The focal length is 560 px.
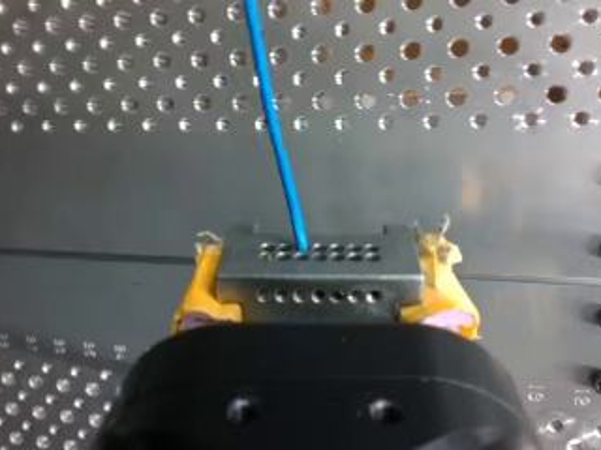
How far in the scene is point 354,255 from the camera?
0.12 m

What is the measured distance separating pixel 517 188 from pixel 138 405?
0.21m

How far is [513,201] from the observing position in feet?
0.80

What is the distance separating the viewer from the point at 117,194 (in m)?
0.30

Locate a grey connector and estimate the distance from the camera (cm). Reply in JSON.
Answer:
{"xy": [316, 276], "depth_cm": 11.5}

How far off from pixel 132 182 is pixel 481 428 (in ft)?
0.84

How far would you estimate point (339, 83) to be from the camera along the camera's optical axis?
0.26 m

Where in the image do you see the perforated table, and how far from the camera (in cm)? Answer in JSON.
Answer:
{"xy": [502, 57], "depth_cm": 23.4}

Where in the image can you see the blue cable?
(273, 122)

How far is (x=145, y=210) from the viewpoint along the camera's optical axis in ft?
0.98

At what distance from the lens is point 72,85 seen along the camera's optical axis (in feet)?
0.97

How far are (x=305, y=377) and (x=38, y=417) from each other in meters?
0.33

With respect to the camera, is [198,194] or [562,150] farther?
[198,194]

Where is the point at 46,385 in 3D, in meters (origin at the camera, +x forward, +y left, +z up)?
(0.342, 0.152, -0.096)

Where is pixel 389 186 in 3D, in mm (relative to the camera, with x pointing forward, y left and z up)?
(259, -41, 18)

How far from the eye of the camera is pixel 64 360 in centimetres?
33.5

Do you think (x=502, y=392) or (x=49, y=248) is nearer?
(x=502, y=392)

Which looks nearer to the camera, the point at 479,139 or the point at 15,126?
the point at 479,139

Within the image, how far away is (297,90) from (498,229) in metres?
0.11

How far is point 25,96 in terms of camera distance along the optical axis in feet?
1.00
